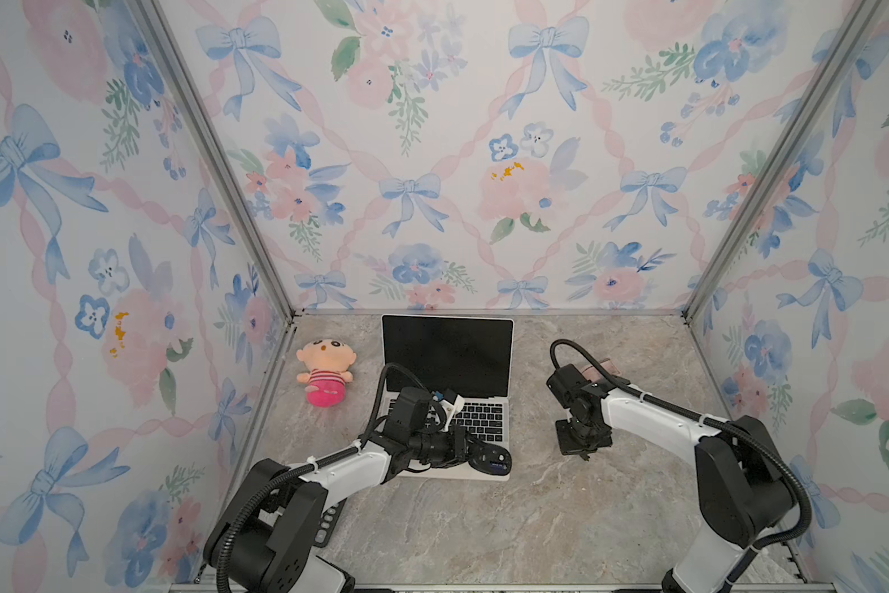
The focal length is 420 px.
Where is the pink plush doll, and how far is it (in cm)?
(327, 362), 103.5 cm
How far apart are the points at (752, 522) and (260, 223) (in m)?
1.117
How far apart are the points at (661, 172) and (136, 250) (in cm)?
103.6
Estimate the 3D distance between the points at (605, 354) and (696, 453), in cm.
65.9
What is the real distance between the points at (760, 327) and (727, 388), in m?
0.204
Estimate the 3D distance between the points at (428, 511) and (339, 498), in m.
0.359
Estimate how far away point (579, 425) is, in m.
0.753
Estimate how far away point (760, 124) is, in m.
0.862
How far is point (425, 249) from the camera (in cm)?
110.3
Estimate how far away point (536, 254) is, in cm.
111.4
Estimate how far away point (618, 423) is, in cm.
64.7
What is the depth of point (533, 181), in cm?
96.0
